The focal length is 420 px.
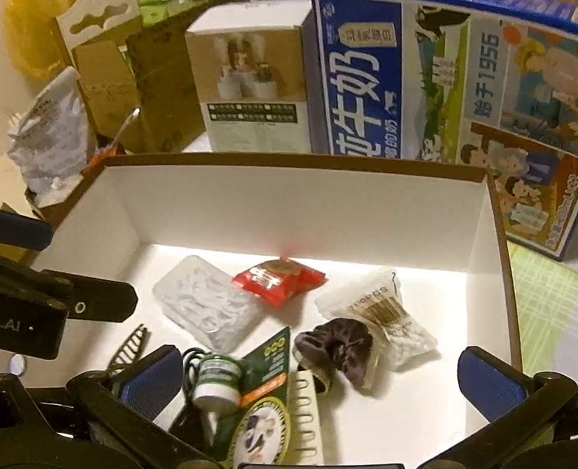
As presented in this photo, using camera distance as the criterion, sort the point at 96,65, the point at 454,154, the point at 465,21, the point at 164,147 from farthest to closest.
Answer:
the point at 164,147 → the point at 96,65 → the point at 454,154 → the point at 465,21

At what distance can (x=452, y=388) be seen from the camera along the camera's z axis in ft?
0.920

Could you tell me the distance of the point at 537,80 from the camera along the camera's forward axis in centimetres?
26.4

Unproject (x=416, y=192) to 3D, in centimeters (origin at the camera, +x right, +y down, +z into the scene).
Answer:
(9.6, -3.2, 31.0)

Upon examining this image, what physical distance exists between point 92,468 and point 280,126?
445 millimetres

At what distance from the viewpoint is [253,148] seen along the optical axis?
0.499 m

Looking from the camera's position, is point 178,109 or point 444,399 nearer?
point 444,399

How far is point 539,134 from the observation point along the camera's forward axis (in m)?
0.290

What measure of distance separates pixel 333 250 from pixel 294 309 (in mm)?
64

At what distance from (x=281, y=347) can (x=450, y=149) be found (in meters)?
0.235

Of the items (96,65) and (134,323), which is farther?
(96,65)

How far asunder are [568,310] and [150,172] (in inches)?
15.55

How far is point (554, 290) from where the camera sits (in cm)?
32.7

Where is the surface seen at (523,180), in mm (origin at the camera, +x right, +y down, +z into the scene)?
(204, -49, 326)

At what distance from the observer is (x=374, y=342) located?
280mm

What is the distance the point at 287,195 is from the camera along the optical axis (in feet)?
1.132

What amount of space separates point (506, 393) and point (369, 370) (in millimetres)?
183

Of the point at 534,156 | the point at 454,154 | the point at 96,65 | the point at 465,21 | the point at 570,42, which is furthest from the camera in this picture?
the point at 96,65

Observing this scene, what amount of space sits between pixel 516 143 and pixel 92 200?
0.377 m

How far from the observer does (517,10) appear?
9.51 inches

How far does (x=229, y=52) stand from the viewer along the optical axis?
415 mm

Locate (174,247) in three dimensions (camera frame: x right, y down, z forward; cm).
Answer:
(-12.0, 1.3, 43.0)

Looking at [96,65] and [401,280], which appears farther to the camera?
[96,65]
